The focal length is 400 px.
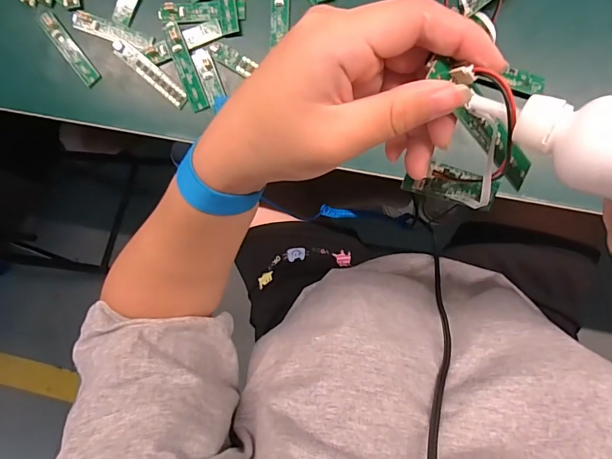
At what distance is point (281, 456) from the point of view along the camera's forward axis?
193 mm

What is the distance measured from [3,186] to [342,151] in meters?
0.901

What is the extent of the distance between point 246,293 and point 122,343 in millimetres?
353

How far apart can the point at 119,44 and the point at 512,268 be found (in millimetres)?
508

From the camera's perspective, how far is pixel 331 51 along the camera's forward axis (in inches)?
5.61

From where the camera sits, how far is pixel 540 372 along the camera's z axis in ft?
0.802

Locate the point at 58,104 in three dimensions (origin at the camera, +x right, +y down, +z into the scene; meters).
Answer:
(-0.258, -0.131, 0.434)

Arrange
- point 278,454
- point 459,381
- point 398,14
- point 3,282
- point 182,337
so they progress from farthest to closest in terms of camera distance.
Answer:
point 3,282, point 182,337, point 459,381, point 278,454, point 398,14

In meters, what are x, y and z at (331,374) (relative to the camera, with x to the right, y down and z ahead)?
(0.016, 0.090, 0.244)

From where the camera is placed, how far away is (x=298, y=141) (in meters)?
0.160

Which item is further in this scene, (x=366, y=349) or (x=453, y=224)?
(x=453, y=224)

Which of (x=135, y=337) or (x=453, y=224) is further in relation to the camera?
(x=453, y=224)

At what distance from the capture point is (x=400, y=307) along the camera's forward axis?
33.7cm

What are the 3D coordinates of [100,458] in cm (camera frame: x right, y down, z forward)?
(-10.2, 11.4, 20.4)

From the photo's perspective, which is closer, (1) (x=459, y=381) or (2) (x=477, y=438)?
(2) (x=477, y=438)

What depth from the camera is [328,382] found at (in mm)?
240

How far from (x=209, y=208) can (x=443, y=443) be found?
18.5 centimetres

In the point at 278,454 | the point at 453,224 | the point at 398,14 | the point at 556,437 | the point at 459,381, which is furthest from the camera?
the point at 453,224

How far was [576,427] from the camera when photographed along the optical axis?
0.217 m

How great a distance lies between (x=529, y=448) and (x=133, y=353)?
0.239 m

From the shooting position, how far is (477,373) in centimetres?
25.7

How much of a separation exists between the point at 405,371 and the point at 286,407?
3.05 inches

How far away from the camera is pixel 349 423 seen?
8.77 inches
